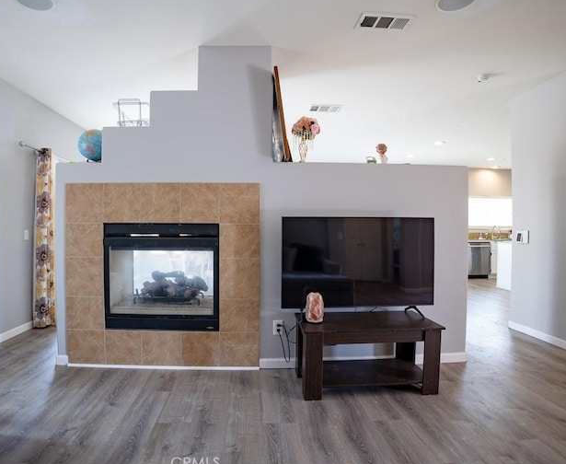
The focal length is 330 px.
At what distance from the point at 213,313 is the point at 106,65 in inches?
100

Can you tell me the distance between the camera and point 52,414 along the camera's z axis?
2.12m

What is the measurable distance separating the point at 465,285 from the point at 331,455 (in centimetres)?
193

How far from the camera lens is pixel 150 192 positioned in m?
2.77

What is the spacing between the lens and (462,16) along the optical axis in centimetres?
237

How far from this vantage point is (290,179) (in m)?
2.80

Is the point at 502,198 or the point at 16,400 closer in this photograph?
the point at 16,400

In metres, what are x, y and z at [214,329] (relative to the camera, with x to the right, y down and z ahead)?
(-0.58, 0.82, 2.77)

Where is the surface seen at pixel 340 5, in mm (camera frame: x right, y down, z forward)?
(404, -1601, 2282)

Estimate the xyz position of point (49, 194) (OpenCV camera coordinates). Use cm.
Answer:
(-279, -45, 392)

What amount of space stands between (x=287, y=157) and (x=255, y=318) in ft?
4.66

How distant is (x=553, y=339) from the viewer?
333 centimetres

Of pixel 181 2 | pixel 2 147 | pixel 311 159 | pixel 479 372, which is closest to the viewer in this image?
pixel 181 2

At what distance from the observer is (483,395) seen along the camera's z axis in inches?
92.9

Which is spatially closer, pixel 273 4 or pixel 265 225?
pixel 273 4

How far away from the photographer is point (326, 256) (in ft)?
8.49

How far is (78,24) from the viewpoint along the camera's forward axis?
2502 mm

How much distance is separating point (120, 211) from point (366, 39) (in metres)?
2.52

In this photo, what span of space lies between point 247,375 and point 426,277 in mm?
1677

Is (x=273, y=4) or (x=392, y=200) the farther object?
(x=392, y=200)

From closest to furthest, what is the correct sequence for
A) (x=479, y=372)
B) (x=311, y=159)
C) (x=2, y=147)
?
(x=479, y=372)
(x=2, y=147)
(x=311, y=159)

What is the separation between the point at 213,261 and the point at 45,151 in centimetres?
278

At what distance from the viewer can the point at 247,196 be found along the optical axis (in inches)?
109
